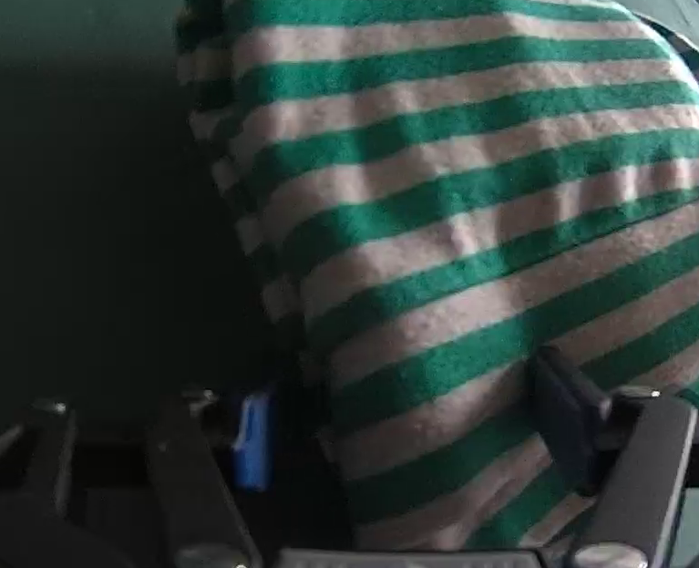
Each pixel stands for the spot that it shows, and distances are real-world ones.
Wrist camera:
pixel (x=452, y=348) to pixel (x=422, y=458) dist: 2.1 cm
nearer of pixel (x=416, y=134) and pixel (x=197, y=333): Pixel (x=416, y=134)
pixel (x=65, y=479) camera range: 7.9 cm
